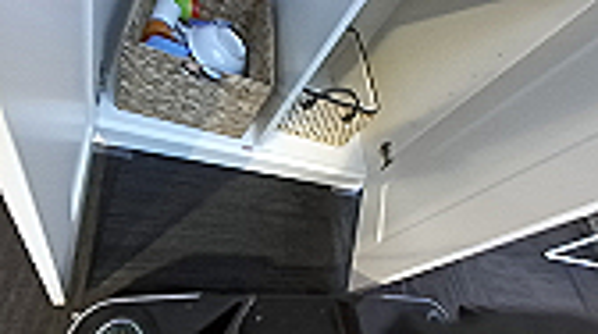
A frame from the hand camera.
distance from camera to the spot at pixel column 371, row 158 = 103.4 centimeters
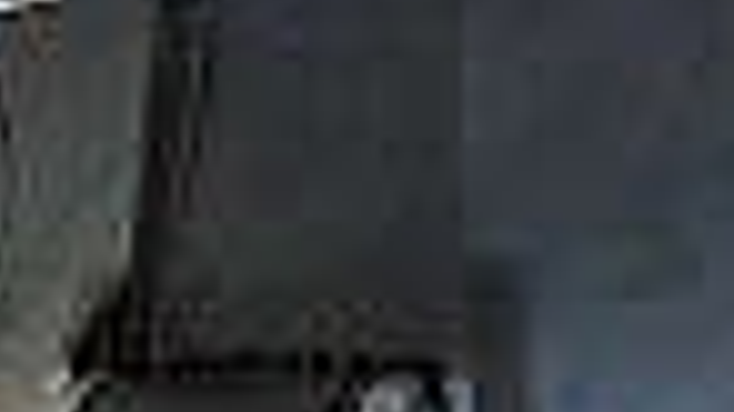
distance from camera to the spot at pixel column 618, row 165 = 42.4 centimeters
